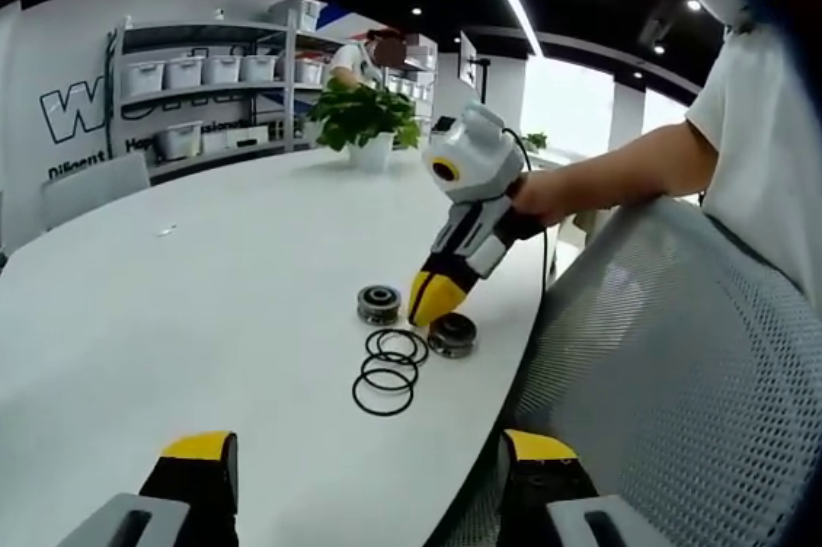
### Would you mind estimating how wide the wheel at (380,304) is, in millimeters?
approximately 39 mm

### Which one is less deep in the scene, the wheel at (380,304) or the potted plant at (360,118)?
the wheel

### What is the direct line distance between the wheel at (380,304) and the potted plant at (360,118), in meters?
approximately 0.751 m

